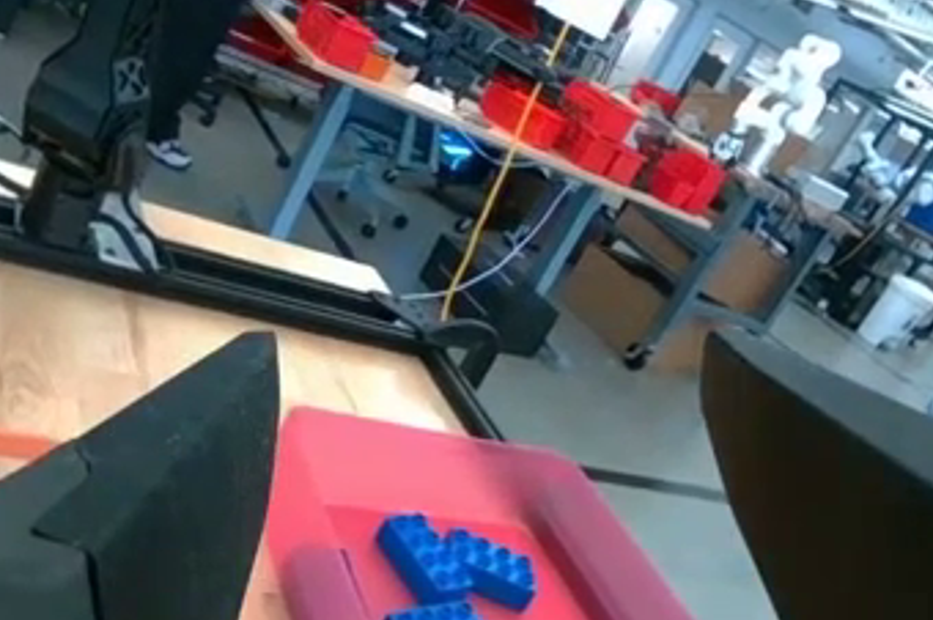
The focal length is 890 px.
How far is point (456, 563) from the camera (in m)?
0.56
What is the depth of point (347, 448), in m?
0.58
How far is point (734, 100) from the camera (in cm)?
365.2
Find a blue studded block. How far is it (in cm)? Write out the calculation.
Pixel: (410, 541)
Opposite edges: (390, 519), (451, 600)
Size in pixels = √((451 − 390)² + (600 − 519)²) = 101 px
Physical size ≈ 6.2 cm
Distance from the camera = focal length × physical size ÷ size in pixels = 890 × 6.2 ÷ 101 = 54.6 cm
